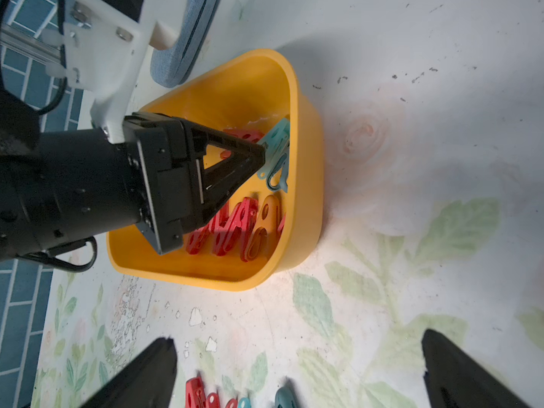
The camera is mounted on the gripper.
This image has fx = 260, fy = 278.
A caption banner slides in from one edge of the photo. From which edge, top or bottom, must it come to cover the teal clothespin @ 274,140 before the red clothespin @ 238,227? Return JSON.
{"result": "top"}

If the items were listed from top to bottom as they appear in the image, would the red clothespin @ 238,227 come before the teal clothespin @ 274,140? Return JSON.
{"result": "no"}

